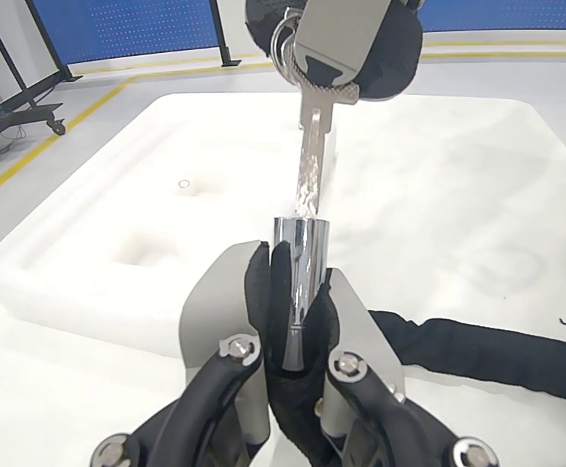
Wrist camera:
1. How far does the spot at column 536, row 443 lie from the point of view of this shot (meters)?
0.165 m
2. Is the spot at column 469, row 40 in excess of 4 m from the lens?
no
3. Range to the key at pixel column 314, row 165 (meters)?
0.117 m
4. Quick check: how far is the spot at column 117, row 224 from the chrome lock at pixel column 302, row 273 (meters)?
0.235 m
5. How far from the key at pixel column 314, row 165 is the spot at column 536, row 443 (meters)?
0.192 m
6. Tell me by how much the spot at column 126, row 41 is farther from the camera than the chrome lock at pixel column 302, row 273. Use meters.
2.937 m
